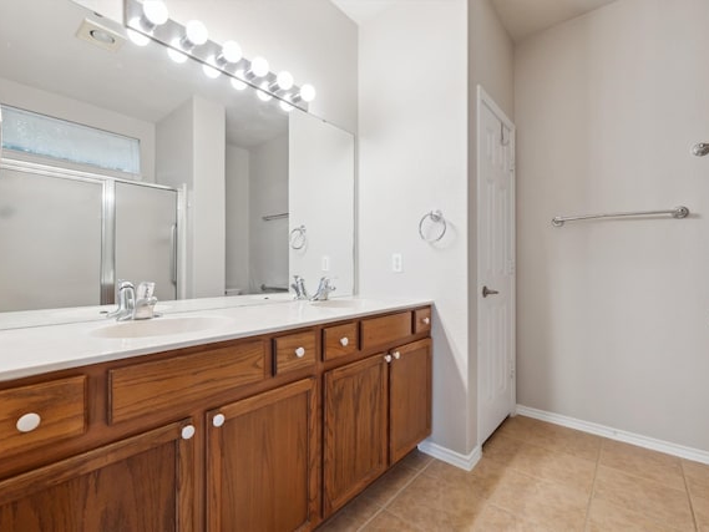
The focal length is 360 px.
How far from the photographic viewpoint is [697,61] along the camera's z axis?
6.41 ft

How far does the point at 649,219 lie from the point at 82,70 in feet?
9.14

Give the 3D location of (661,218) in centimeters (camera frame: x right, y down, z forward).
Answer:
(170, -26, 204)

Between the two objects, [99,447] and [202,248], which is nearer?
[99,447]

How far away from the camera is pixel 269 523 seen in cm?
112

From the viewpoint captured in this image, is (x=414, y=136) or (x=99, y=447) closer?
(x=99, y=447)

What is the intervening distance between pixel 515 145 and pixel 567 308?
3.80 ft

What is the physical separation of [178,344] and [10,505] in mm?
398

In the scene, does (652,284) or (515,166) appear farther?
(515,166)

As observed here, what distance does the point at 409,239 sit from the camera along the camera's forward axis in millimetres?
2072

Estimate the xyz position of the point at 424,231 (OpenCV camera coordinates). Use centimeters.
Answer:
(39, -19, 202)

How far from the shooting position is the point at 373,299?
81.9 inches

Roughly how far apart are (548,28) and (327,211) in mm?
1917

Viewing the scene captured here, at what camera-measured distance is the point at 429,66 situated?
2.00 metres

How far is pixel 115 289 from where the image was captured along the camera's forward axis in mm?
1311

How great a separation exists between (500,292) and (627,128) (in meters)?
1.20

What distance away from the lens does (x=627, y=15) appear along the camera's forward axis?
2.16 m

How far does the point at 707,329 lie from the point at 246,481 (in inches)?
92.7

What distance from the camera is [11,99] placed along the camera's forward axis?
110cm

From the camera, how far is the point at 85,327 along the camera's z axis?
1.13 meters

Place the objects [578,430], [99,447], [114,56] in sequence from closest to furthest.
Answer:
[99,447] → [114,56] → [578,430]

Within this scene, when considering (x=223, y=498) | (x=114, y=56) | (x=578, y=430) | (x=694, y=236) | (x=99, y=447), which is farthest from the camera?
(x=578, y=430)

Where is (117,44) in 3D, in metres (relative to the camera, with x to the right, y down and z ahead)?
(-0.88, -0.82, 1.31)
